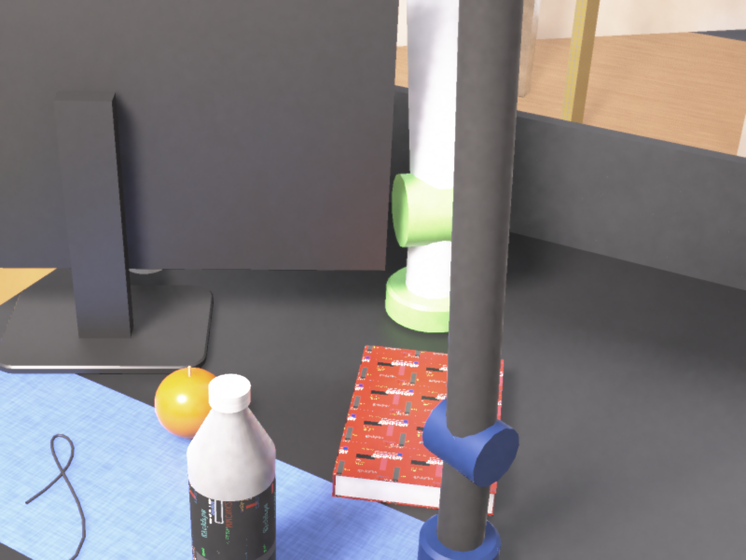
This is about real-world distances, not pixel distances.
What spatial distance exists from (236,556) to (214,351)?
385 mm

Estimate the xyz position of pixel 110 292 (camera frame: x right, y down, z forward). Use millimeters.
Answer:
(-276, 13, 1184)

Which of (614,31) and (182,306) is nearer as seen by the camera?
(182,306)

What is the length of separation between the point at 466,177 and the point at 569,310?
0.610 meters

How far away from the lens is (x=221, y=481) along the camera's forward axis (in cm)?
82.5

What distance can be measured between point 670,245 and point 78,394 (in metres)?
0.732

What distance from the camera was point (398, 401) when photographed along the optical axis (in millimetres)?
1107

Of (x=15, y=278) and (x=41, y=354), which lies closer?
(x=41, y=354)

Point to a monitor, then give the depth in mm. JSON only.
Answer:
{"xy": [183, 162], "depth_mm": 1143}

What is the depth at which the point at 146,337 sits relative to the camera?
1217 millimetres

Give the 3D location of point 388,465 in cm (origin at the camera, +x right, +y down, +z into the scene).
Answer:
(1.4, 16.8, 102.2)

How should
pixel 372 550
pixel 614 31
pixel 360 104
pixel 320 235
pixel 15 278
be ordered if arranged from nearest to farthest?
pixel 372 550
pixel 360 104
pixel 320 235
pixel 15 278
pixel 614 31

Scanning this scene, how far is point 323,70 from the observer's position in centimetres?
110.3

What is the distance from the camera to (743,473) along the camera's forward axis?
3.522ft

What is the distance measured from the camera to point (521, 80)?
422.4cm

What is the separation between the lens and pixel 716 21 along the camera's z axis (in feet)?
16.635

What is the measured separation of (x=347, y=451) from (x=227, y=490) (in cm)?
22.4

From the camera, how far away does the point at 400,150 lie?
4.945 feet
